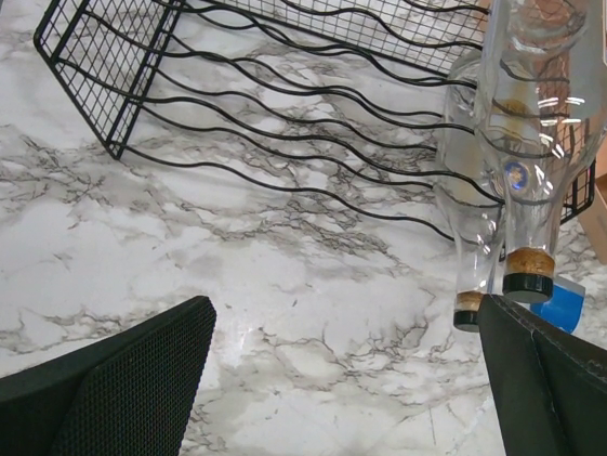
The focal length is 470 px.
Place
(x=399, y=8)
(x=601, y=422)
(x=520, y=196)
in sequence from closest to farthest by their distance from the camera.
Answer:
(x=601, y=422) < (x=520, y=196) < (x=399, y=8)

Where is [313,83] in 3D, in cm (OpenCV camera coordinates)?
(1.1, -14.4, 48.0)

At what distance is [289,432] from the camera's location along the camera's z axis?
1.222 ft

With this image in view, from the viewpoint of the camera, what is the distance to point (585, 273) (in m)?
0.438

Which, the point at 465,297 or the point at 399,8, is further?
the point at 399,8

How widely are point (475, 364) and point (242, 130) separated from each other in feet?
1.000

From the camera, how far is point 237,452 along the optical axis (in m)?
0.366

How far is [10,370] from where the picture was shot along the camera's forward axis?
0.375 m

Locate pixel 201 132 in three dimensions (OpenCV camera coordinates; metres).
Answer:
(-0.092, -0.087, 0.452)

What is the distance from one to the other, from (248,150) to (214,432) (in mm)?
246

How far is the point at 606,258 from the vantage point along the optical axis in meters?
0.435

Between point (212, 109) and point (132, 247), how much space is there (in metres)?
0.147

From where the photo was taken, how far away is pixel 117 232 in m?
0.415

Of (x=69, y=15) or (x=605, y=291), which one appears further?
(x=69, y=15)

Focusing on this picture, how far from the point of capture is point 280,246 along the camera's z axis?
422 millimetres

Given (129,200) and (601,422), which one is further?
(129,200)

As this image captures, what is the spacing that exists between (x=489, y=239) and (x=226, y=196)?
232 millimetres

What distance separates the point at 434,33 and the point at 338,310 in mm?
331

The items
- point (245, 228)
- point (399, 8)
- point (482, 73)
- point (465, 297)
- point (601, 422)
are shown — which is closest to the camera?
point (601, 422)

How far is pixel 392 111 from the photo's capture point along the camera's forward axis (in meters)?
0.478

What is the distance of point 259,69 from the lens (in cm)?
47.9

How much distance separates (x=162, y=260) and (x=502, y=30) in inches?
12.52

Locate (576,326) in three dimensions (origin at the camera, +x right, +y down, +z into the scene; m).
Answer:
(0.251, 0.091, 0.399)
